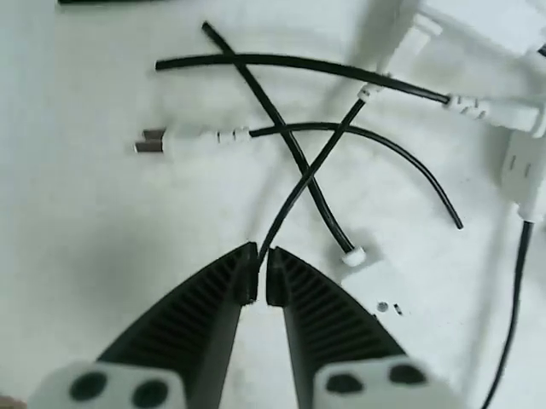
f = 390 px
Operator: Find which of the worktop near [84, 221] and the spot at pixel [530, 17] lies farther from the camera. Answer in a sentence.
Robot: Of the pair the worktop near [84, 221] and the spot at pixel [530, 17], the one farther out is the worktop near [84, 221].
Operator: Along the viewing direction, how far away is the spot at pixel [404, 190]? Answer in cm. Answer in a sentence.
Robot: The camera sees the spot at pixel [404, 190] at a depth of 19.8 centimeters.
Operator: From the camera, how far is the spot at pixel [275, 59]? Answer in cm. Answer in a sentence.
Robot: The spot at pixel [275, 59] appears at a camera distance of 17.7 centimeters.
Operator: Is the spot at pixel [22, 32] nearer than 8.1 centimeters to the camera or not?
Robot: No
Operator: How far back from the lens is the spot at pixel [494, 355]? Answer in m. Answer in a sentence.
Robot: From the viewpoint of this photo, the spot at pixel [494, 355] is 0.227 meters away.
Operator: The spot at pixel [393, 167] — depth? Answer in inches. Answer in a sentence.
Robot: Along the camera's viewing axis, the spot at pixel [393, 167] is 7.7 inches out.
